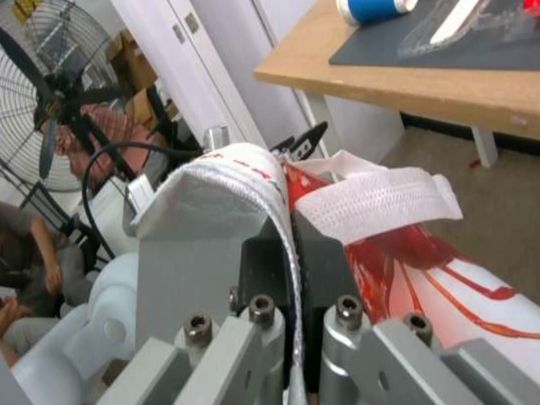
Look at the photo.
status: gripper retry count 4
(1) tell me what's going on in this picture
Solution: a grey gripper is up close to some white woven material and a shiny red and white item, with a table on the right and a big fan and someone seated on the left.
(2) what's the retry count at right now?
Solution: the gripper retry count is 4.
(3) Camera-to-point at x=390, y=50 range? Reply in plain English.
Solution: The camera is 45.7 cm from the point at x=390, y=50.
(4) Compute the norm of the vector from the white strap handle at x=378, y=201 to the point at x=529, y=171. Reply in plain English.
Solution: I'd say 119.6 cm.
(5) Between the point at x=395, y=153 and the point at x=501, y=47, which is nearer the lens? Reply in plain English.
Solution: The point at x=501, y=47 is the nearer one.
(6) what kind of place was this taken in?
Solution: it looks like an indoor workspace with a wooden-topped table, white cabinets and a brownish floor.
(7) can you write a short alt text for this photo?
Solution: a robot gripper close to a red and white item with a woven white strap, in a cluttered room.
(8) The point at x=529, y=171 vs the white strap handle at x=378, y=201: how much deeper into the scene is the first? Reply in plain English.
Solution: Depth difference is 89.7 cm.
